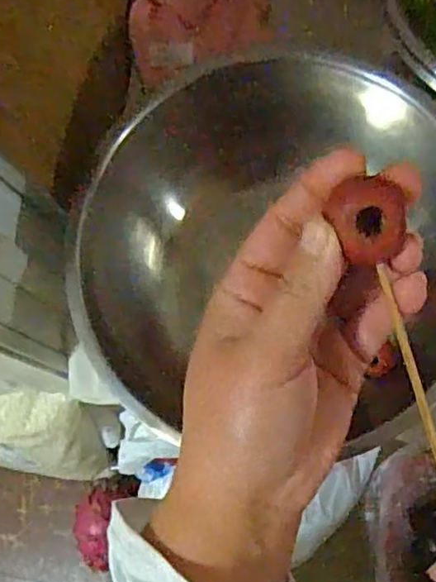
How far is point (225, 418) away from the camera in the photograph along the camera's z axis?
224mm

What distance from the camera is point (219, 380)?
0.748 feet

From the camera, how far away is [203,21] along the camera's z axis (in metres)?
0.547

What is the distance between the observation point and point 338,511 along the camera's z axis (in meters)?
0.561

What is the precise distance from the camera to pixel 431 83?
42.3 cm

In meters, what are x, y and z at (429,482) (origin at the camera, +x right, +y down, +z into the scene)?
(0.186, 0.168, 0.506)

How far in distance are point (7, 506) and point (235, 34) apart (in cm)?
57.8

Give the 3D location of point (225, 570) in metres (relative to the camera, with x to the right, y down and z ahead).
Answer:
(0.002, 0.108, 0.226)

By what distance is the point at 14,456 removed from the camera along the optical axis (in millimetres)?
694

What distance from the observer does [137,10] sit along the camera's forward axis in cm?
53.2

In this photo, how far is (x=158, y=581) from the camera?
22.2 centimetres

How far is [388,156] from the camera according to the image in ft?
1.383

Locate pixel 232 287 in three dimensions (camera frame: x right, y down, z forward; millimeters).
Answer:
(7, 0, 247)
